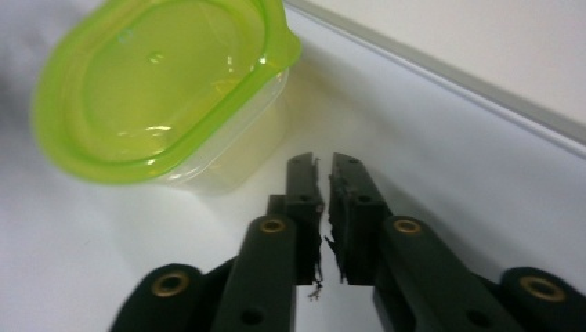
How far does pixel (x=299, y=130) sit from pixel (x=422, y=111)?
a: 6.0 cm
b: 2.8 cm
a
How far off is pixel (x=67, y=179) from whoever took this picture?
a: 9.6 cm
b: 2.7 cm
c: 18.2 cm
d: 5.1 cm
c
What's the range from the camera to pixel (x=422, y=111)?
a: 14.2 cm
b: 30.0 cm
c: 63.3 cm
a
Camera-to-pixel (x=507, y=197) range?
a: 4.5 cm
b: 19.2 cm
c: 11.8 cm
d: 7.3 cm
c
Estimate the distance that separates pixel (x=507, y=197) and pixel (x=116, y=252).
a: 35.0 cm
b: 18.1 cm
b
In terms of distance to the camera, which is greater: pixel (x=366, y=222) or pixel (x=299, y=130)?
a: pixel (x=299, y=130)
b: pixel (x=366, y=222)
a
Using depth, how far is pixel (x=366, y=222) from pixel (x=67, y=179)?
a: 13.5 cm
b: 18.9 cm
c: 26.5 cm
b
